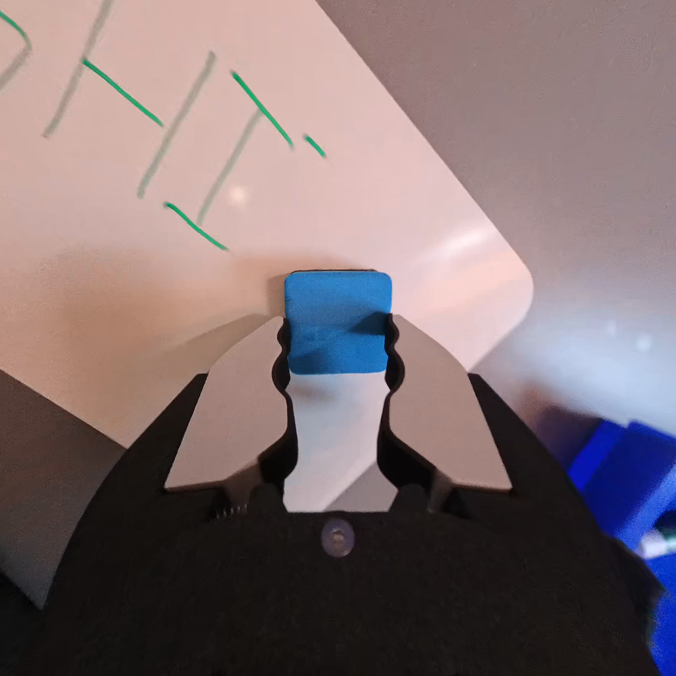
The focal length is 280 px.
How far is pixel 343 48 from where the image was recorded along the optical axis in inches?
5.02

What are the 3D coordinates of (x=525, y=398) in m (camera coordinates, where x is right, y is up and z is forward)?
(0.119, -0.039, 0.181)

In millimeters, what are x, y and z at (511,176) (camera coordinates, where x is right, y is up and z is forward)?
(90, 84, 147)

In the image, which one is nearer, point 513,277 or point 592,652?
point 592,652

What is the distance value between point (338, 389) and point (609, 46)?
0.217 metres

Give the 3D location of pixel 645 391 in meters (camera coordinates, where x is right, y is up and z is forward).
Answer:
(0.204, -0.035, 0.188)

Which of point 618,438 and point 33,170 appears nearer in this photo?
point 33,170

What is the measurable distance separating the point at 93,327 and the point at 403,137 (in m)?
0.183

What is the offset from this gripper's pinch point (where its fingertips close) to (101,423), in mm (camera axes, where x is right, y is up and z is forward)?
(-132, -56, 15)

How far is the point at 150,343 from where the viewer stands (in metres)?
0.151

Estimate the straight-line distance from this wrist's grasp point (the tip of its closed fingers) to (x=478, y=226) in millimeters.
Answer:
92

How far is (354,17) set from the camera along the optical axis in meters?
0.125

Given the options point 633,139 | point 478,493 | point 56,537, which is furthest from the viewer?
point 56,537

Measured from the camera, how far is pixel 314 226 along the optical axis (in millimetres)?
144

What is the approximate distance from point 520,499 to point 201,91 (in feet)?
0.613

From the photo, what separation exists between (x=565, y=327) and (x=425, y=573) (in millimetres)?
182

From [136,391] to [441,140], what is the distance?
20.7 cm

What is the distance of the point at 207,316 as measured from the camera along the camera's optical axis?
0.493 ft

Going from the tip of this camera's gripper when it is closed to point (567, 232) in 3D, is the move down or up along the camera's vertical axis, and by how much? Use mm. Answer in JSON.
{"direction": "up", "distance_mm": 50}

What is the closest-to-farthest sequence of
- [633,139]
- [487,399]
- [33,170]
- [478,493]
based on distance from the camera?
[478,493] → [487,399] → [33,170] → [633,139]

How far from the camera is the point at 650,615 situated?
115 millimetres

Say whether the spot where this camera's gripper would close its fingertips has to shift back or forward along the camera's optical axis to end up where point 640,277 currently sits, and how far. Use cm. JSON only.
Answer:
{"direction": "forward", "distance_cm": 2.3}

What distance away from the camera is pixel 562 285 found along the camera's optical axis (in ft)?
0.540

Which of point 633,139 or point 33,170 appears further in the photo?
point 633,139

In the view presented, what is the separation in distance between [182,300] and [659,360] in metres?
0.292

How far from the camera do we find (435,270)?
155 millimetres

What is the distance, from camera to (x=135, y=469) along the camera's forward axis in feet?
0.210
